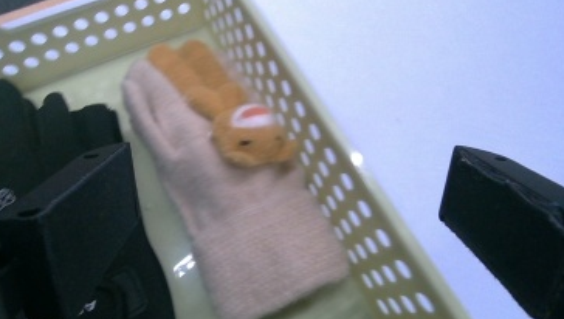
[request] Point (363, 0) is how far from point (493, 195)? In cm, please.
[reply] Roughly 27.7cm
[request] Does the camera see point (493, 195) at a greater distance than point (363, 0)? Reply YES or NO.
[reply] NO
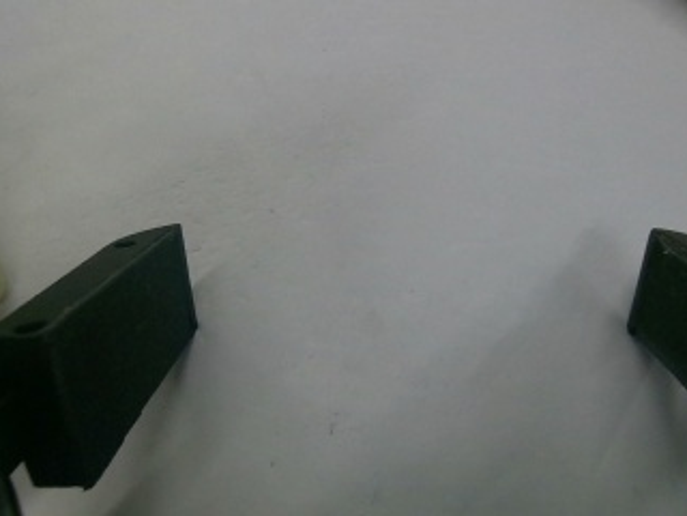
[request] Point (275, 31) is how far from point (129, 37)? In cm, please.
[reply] Roughly 4.1cm
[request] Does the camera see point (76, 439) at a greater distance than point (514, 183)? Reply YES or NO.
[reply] NO
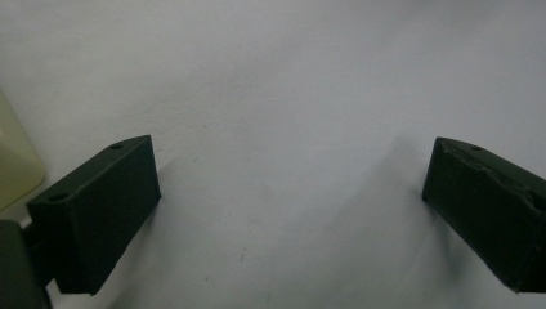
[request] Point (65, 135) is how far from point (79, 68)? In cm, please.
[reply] Roughly 3.2cm
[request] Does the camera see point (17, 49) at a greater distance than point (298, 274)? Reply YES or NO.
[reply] YES
